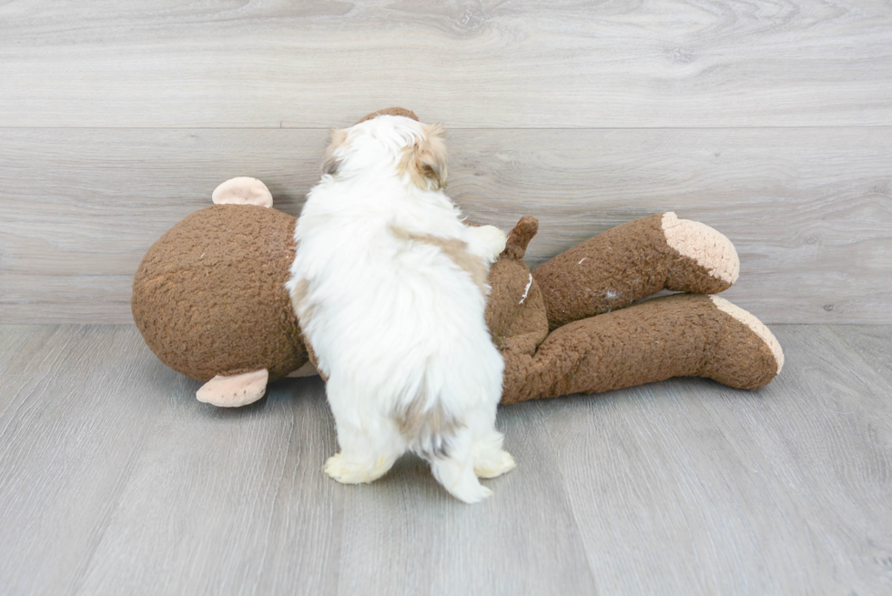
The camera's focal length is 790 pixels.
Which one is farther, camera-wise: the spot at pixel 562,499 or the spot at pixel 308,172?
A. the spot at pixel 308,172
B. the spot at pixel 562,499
A. the spot at pixel 308,172
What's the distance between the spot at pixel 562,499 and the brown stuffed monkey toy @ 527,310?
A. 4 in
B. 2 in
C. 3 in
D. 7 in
D. 7 in
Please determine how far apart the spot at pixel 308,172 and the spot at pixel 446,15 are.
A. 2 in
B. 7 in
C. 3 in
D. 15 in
B. 7 in
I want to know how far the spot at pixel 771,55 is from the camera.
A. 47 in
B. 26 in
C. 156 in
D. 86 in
B. 26 in
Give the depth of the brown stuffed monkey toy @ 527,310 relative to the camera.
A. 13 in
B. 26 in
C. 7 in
B. 26 in
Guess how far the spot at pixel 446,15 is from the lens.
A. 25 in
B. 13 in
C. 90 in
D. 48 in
A. 25 in
